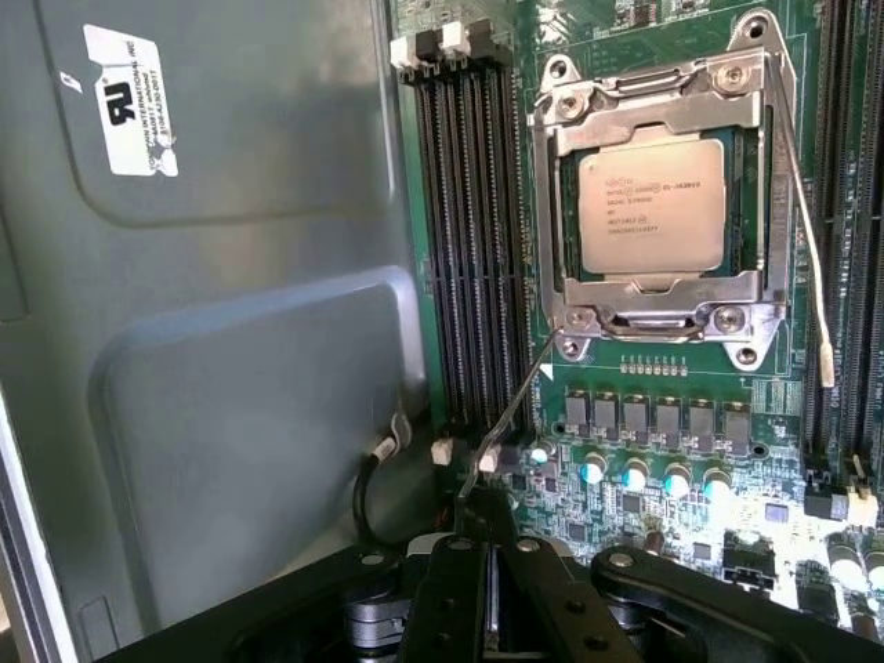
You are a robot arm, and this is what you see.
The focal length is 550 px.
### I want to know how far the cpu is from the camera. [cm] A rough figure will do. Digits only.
17

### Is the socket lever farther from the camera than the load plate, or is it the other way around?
socket lever

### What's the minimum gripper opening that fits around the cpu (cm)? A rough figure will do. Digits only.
4

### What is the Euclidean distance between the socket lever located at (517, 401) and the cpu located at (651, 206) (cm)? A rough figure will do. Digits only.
8

